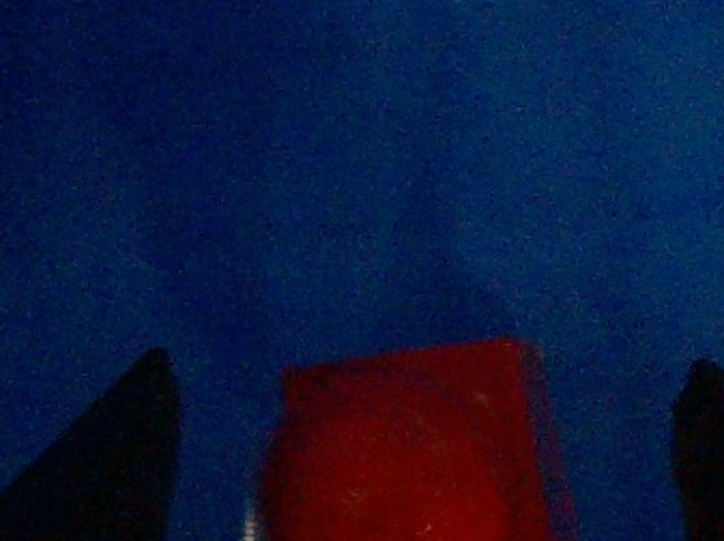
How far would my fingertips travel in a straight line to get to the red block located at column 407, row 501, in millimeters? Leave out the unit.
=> 16
